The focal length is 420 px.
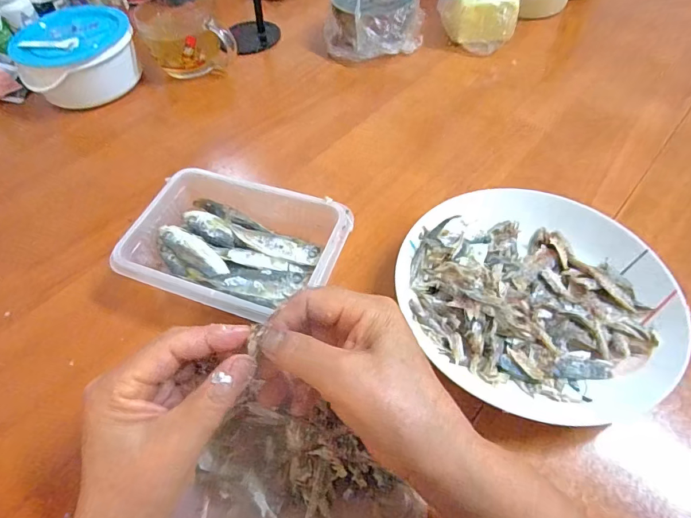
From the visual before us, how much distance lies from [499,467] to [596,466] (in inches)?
5.39

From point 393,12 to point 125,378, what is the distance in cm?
55.2

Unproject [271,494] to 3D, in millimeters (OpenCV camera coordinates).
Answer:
(-47, 150, 266)

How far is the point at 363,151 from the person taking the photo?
481 mm

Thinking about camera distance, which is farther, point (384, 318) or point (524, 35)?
point (524, 35)

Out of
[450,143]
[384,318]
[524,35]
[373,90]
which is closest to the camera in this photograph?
[384,318]

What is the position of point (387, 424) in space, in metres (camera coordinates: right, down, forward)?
(0.019, 0.077, 0.197)

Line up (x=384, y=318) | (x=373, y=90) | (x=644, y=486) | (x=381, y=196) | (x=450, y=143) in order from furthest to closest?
(x=373, y=90), (x=450, y=143), (x=381, y=196), (x=644, y=486), (x=384, y=318)

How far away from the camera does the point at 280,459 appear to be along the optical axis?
27.1 cm

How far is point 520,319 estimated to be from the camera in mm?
333

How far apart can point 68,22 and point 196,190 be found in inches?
14.29

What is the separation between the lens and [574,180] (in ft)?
1.480

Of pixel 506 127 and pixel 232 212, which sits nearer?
pixel 232 212

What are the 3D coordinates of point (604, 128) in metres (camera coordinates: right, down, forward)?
(0.294, -0.149, 0.496)

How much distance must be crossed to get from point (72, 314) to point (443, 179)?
387 millimetres

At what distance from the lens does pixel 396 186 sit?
447 mm

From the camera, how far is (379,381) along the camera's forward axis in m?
0.203

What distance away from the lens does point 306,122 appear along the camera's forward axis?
1.690 feet

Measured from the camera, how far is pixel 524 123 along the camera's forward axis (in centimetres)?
50.6

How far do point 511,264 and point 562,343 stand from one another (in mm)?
72

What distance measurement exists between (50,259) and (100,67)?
282 millimetres

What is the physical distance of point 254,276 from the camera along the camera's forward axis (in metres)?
0.346

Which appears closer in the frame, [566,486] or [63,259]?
[566,486]
